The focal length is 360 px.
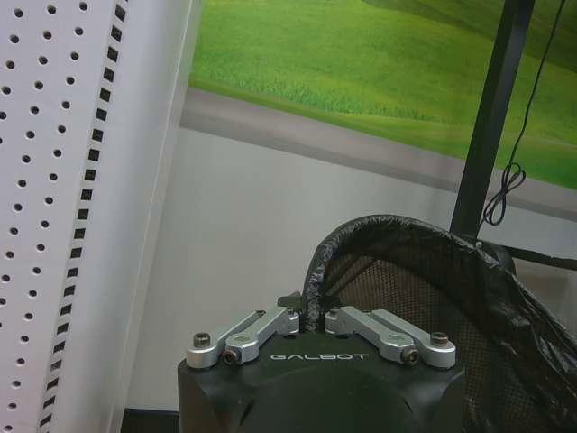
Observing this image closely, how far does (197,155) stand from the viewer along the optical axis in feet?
2.473

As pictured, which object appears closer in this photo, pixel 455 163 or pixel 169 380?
pixel 169 380

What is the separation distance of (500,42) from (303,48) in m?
0.415

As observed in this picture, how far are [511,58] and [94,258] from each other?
851 mm

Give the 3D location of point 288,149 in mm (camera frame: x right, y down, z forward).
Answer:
(-4, -160, 795)

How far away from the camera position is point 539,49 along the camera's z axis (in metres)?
0.905

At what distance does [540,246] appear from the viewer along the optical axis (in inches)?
38.38

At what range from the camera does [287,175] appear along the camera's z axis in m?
0.801

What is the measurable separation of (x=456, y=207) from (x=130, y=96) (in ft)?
2.321

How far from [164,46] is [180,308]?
0.618 meters

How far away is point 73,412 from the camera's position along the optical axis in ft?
0.871

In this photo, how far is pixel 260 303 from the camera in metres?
0.817

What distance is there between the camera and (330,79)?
798 millimetres

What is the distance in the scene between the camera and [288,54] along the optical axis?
772 millimetres

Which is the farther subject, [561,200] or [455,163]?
[561,200]

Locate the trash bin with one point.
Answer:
[423, 270]

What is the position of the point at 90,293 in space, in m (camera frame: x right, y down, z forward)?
(-0.149, 0.054, 0.263)

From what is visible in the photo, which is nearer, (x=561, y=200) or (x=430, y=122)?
(x=430, y=122)
